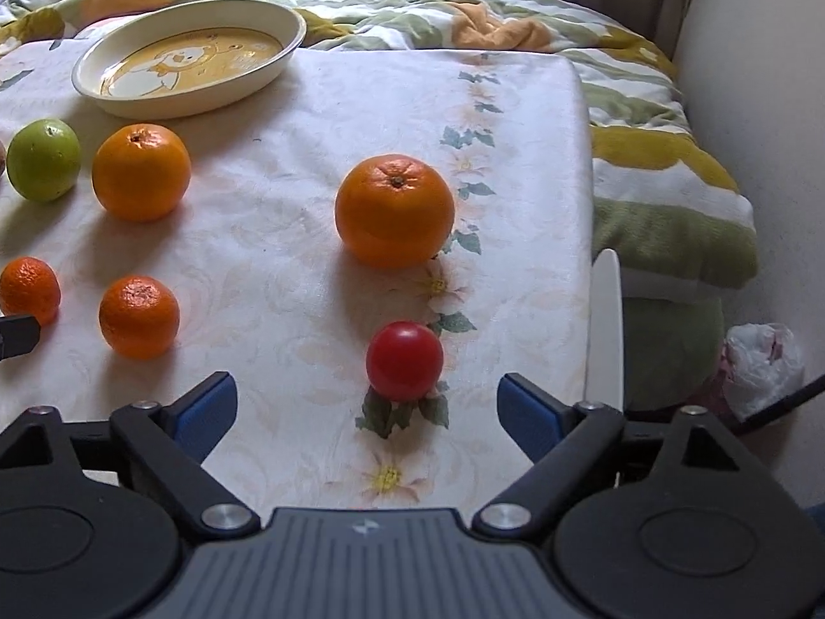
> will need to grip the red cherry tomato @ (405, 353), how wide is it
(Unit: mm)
30 millimeters
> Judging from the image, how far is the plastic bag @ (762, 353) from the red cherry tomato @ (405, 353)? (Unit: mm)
620 millimeters
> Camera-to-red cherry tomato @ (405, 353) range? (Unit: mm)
177 millimeters
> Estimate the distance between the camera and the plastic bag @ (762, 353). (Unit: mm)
475 millimeters
